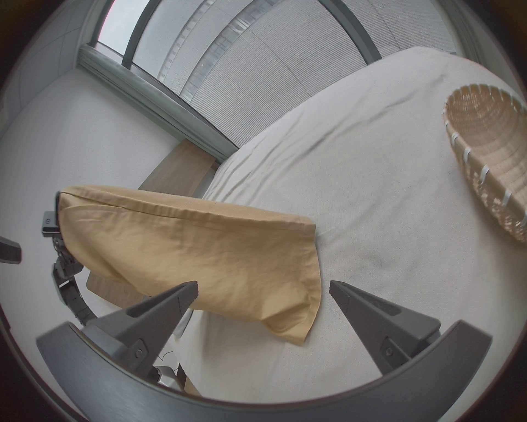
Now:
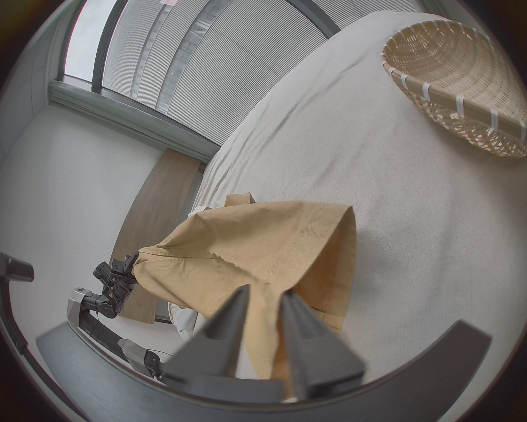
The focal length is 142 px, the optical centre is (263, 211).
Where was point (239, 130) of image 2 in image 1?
[262, 137]
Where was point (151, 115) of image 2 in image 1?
[176, 102]
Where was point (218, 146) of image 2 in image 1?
[236, 147]
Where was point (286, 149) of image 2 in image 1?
[320, 174]
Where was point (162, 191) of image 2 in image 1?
[172, 181]
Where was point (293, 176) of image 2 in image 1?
[327, 207]
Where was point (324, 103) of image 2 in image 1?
[367, 135]
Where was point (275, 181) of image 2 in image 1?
[305, 207]
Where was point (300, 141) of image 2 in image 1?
[337, 170]
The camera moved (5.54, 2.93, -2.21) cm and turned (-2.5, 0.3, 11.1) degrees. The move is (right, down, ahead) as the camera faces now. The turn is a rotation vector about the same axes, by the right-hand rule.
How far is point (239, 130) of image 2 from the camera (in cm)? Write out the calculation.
Match in image 1: (262, 137)
Lens distortion: too large to triangulate
Depth by eye: about 90.7 cm
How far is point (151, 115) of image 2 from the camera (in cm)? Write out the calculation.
Match in image 1: (176, 102)
Lens distortion: too large to triangulate
Depth by eye: about 91.1 cm
